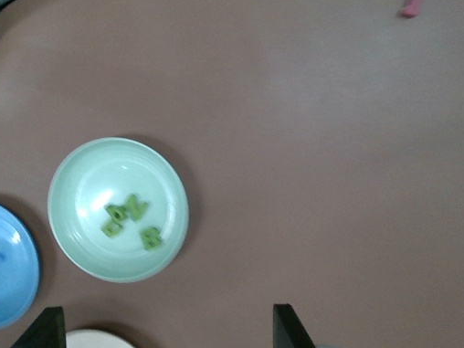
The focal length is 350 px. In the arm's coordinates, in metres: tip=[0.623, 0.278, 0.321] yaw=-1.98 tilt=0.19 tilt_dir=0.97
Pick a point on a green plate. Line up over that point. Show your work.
Green plate: pixel (110, 170)
Going straight down, the gripper lands at: (227, 205)
Offset right in the picture ≈ -0.166 m
Offset up in the picture ≈ 0.050 m
Picture right, in the arm's axes = (cos(yaw), sin(yaw)) = (cos(-1.98), sin(-1.98)) = (-0.398, -0.917)
Picture up, in the arm's axes = (-sin(yaw), cos(yaw)) = (0.917, -0.398)
Move = offset right · picture right + offset up · picture up = -0.166 · (-0.398, -0.917) + 0.050 · (0.917, -0.398) = (0.112, 0.132) m
New position = tip + move = (0.623, 0.278) + (0.112, 0.132) = (0.735, 0.410) m
Distance to move = √(0.112² + 0.132²) = 0.173 m
Already lined up (within 0.02 m)? 0.173 ≥ 0.02, so no
